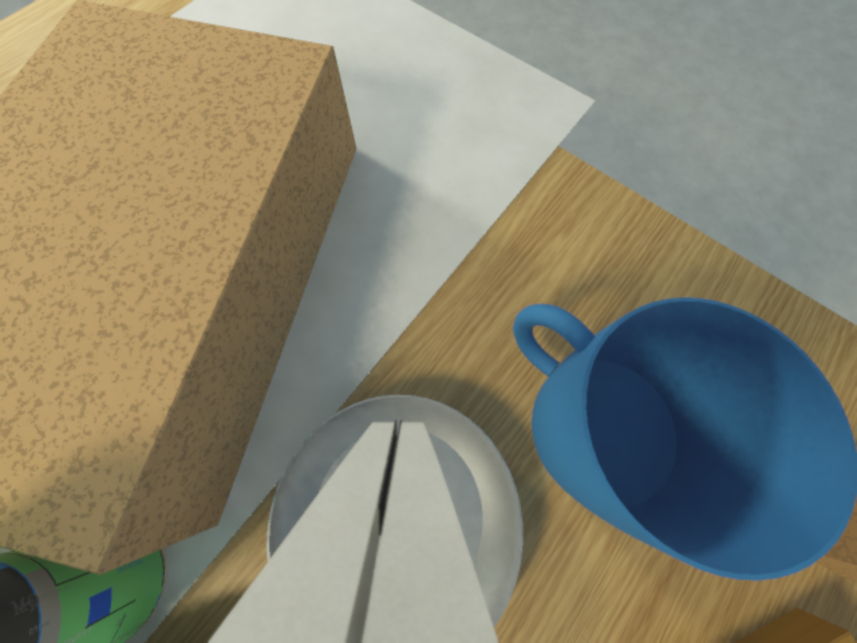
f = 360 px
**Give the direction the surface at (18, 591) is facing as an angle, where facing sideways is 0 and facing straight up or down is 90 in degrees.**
0

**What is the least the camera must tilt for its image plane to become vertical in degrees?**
72

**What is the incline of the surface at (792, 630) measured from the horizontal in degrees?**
90

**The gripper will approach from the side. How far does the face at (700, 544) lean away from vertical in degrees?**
2

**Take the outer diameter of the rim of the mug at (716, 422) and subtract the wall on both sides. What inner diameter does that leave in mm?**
91

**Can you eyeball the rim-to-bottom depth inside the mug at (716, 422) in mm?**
81

